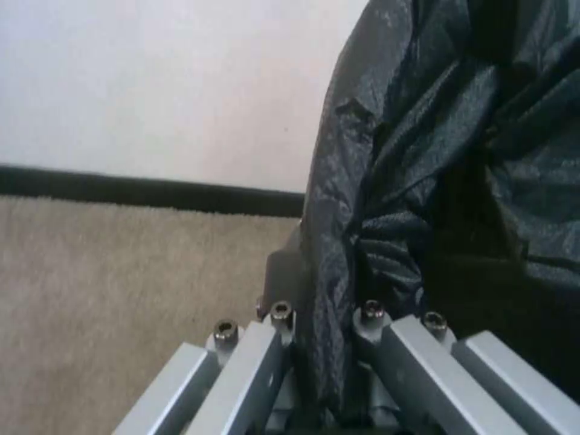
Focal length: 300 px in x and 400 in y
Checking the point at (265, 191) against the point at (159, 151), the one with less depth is the point at (159, 151).
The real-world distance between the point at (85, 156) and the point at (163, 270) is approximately 20.4 centimetres.
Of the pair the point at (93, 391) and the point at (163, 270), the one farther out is the point at (163, 270).
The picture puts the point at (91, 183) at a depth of 55.1 centimetres.
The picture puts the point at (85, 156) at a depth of 51.7 centimetres.
